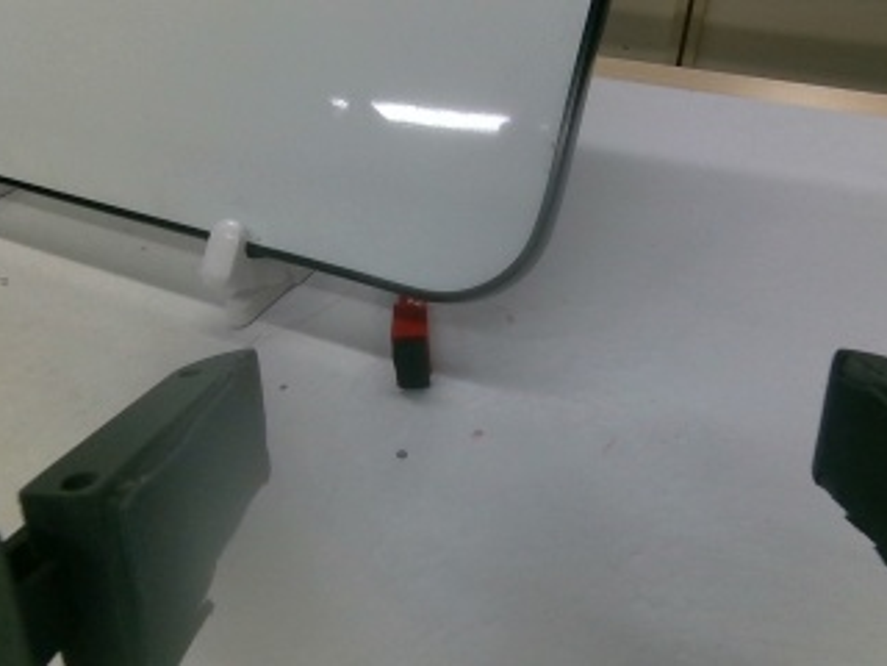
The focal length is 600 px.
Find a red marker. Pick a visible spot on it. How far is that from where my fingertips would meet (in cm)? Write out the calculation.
Where the fingertips would meet: pixel (531, 367), depth ≈ 11.2 cm
Red marker: pixel (411, 339), depth ≈ 17.6 cm
Forward = object depth − fingertip depth = 17.6 − 11.2 = 6.4 cm
Right of the fingertips ≈ -3.0 cm
Down from the fingertips ≈ -0.4 cm
Distance = √(forward² + right² + down²) = √(6.4² + (-3.0)² + (-0.4)²) = 7.1 cm
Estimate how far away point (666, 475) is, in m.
0.161
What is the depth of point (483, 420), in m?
0.175
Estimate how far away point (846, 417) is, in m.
0.083
